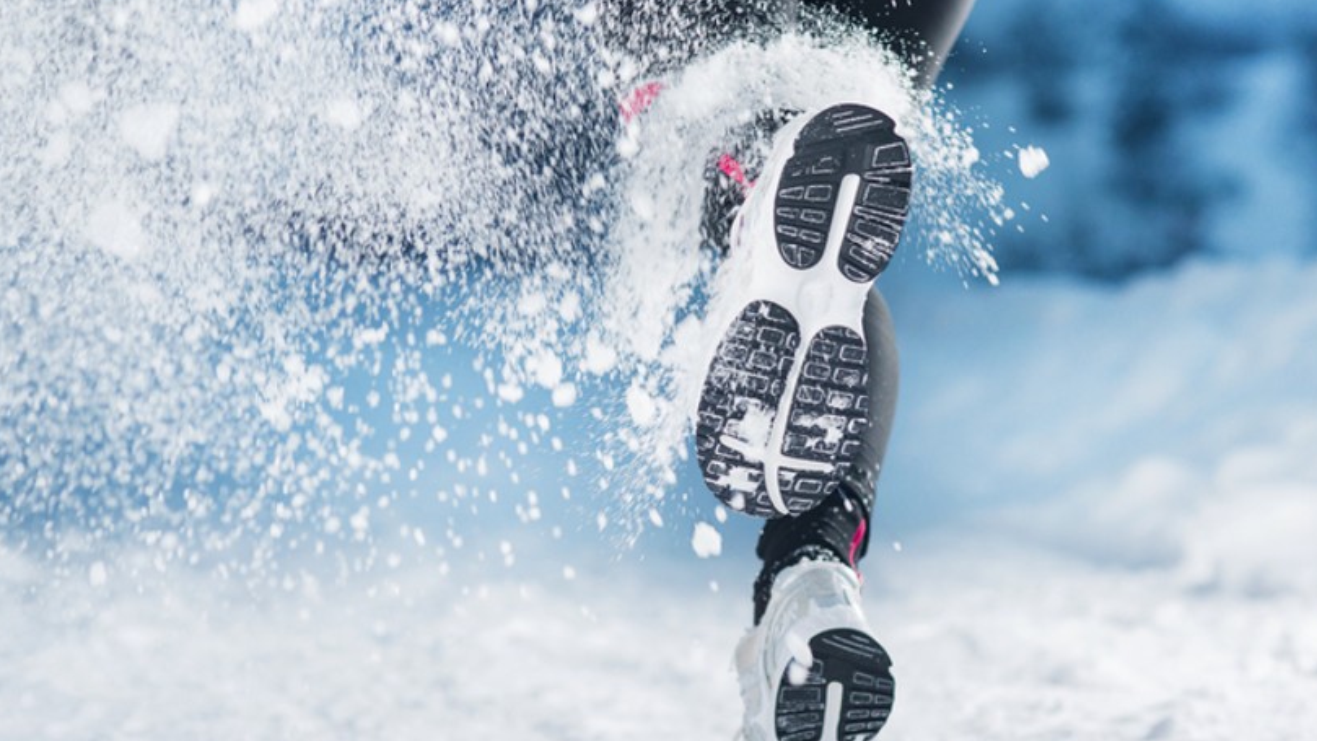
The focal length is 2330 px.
the black outsole near (778, 334) size along longest axis - 0.25 m
